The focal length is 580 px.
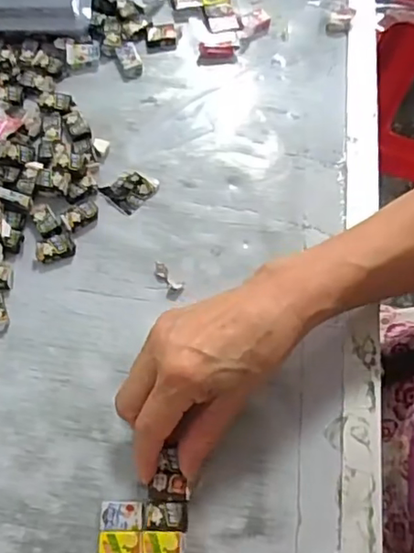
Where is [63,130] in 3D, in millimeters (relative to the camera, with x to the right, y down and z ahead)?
(-118, -119, 470)

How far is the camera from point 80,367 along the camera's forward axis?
0.403m

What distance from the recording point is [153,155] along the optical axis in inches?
18.61

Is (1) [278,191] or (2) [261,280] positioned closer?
(2) [261,280]

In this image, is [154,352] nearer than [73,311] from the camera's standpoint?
Yes

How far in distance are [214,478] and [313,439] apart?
70mm

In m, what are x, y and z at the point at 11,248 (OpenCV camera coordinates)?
(-0.151, -0.021, 0.435)

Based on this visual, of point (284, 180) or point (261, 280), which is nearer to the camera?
point (261, 280)

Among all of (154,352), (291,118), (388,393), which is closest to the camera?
(154,352)

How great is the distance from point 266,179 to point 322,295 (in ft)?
0.486

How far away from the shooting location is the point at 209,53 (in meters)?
0.510

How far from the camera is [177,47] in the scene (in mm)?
514

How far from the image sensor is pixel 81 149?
46.2cm

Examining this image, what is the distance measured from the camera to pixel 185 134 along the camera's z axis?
48.2cm

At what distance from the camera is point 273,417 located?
392 mm

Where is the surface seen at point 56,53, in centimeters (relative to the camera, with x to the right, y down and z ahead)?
(-13.1, -19.2, 49.7)

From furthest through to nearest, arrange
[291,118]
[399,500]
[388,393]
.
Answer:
[291,118]
[388,393]
[399,500]

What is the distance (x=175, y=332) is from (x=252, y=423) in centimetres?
9.0

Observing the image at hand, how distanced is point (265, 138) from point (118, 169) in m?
0.123

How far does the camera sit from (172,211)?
0.455 meters

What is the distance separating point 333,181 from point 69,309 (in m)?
0.229

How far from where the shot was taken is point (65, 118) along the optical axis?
18.71 inches

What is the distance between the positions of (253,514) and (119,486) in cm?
8.7
